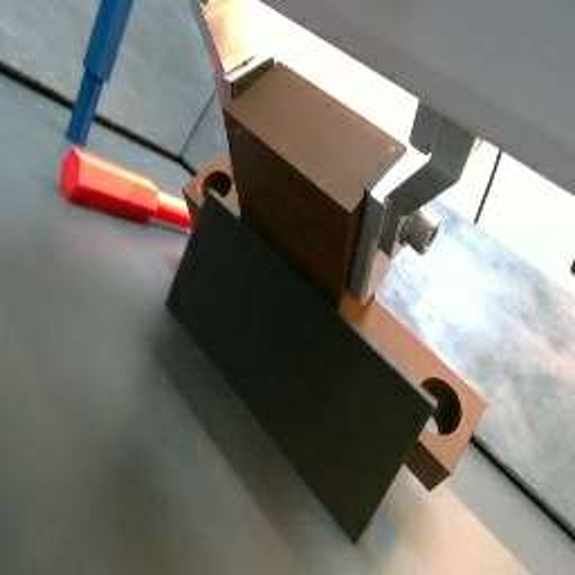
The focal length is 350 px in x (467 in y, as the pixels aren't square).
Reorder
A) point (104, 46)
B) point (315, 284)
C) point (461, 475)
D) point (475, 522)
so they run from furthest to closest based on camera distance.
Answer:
point (104, 46), point (461, 475), point (475, 522), point (315, 284)

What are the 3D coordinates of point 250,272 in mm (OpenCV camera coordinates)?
(-13, -6, 153)

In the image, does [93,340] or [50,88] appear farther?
[50,88]

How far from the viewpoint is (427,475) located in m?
0.156

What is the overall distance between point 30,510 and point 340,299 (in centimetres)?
10.3

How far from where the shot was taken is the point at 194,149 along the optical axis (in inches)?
20.04

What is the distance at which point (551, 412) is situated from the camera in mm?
320

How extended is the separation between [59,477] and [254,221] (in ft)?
0.321

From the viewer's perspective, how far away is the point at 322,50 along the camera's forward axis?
0.611 metres

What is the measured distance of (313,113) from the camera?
5.09 inches

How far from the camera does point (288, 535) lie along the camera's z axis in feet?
0.368

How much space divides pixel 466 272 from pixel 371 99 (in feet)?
0.943

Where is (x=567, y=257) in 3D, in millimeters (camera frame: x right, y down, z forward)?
(374, -32, 455)

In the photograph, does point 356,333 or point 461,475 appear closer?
point 356,333

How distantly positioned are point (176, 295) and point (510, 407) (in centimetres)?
31.4

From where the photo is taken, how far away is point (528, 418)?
317 mm

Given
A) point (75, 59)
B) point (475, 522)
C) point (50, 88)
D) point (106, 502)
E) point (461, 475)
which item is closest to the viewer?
point (106, 502)

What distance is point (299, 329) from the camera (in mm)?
140

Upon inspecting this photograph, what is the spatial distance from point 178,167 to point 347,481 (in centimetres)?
42.5

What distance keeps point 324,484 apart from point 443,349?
26.2 cm

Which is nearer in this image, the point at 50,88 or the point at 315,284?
the point at 315,284

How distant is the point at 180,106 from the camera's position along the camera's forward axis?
1.641ft

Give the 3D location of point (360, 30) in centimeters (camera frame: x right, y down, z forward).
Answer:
(1.6, -3.8, 6.9)
